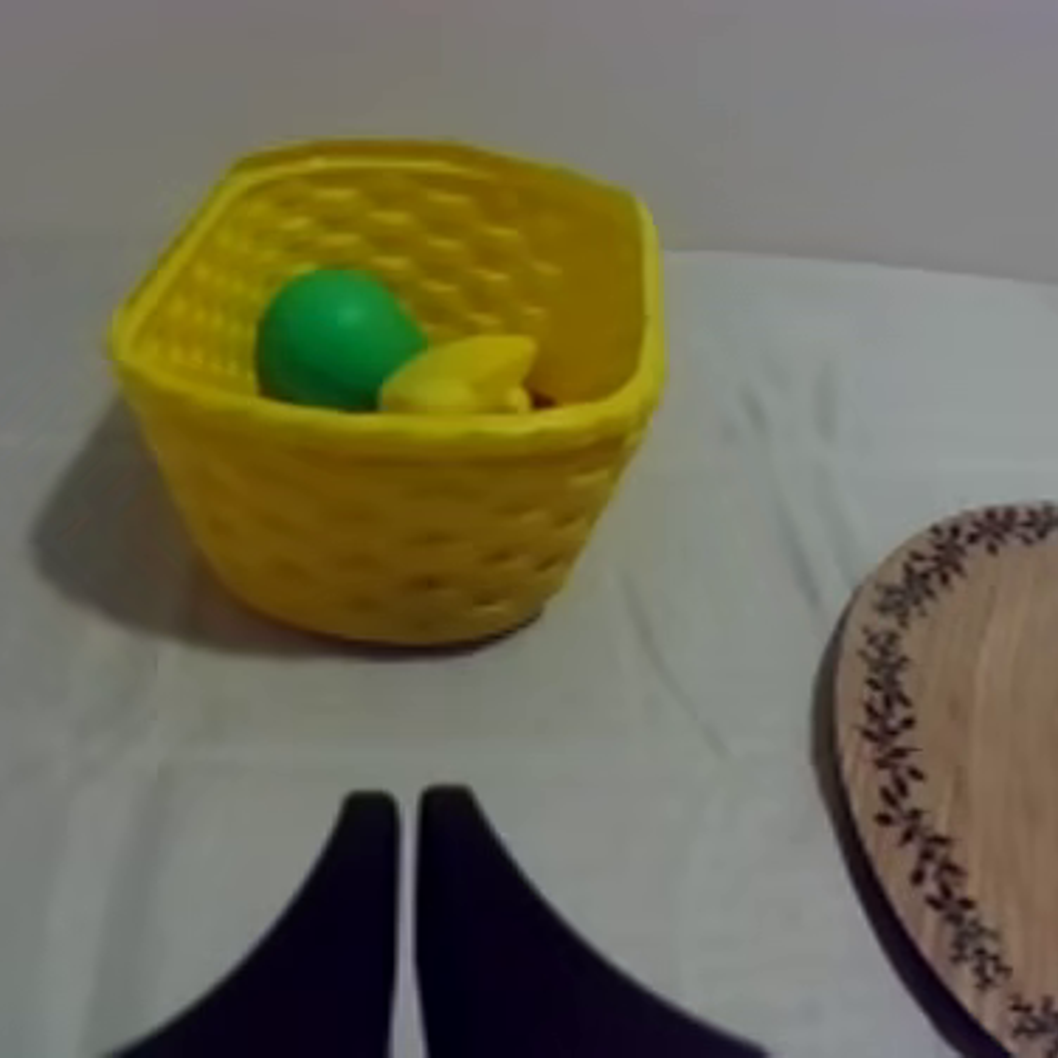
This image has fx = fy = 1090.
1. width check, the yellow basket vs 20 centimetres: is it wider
no
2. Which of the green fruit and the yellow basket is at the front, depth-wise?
the yellow basket
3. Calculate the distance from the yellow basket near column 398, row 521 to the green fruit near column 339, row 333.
12.0 centimetres
